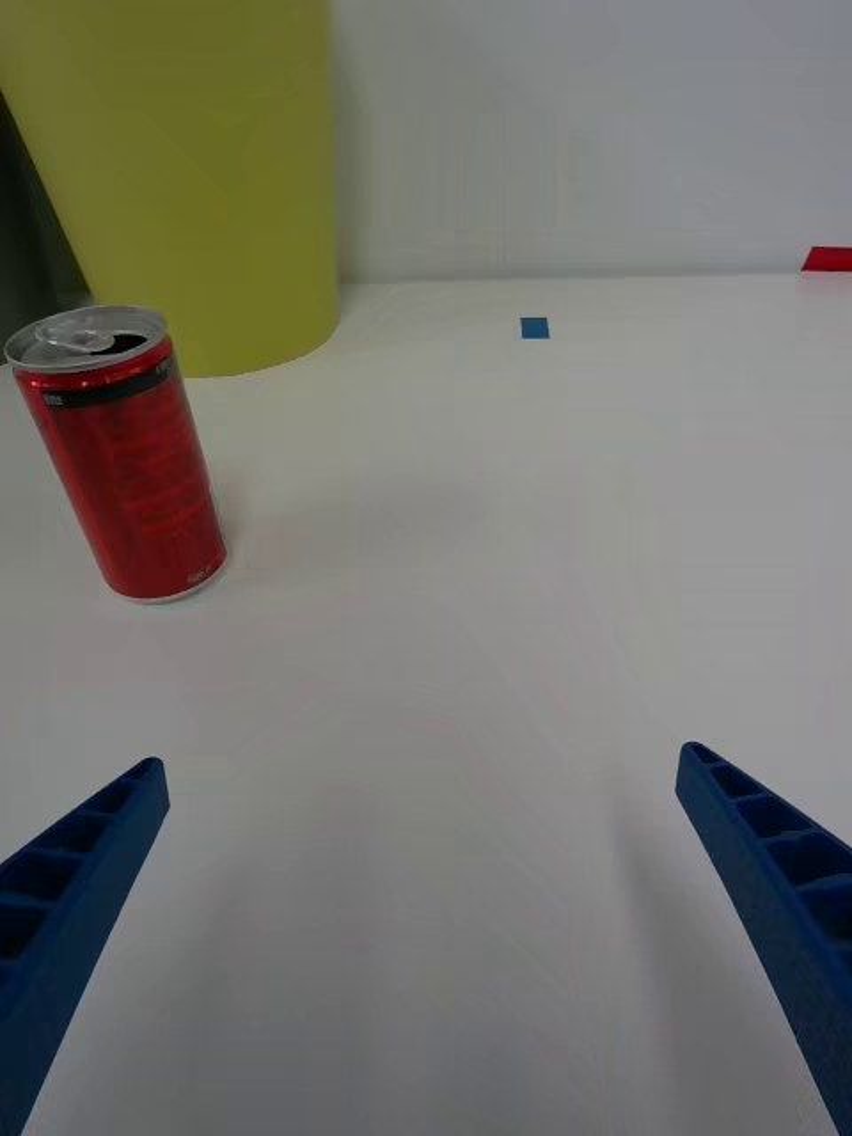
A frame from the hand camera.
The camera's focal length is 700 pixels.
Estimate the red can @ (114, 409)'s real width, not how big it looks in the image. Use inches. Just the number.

2.0

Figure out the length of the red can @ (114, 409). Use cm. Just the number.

11.0

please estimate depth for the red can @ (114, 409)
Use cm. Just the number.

22.5

